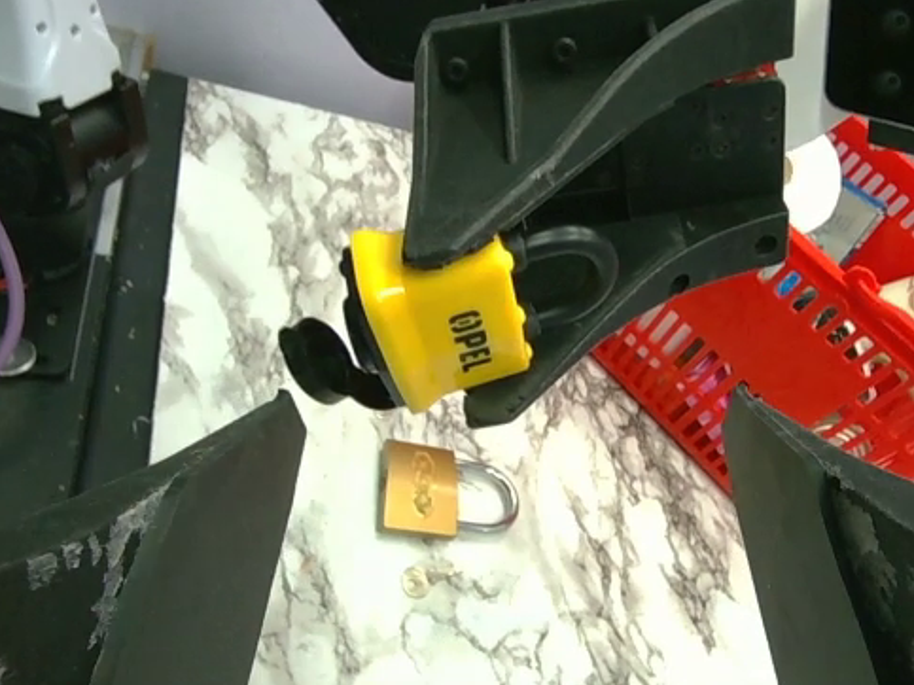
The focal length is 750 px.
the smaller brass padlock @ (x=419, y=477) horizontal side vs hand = left
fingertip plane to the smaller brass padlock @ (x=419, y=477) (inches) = 6.4
